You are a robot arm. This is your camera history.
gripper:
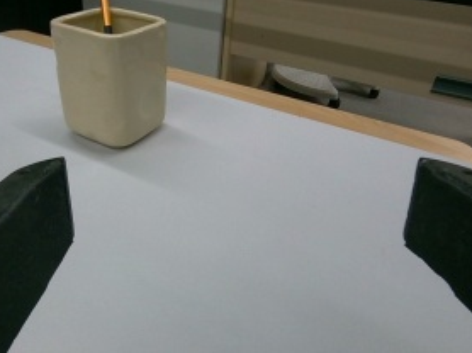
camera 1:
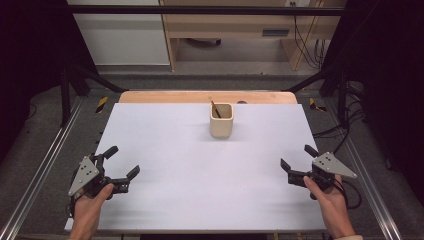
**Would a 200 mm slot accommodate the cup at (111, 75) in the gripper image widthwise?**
yep

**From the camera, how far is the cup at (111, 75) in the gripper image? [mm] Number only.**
295

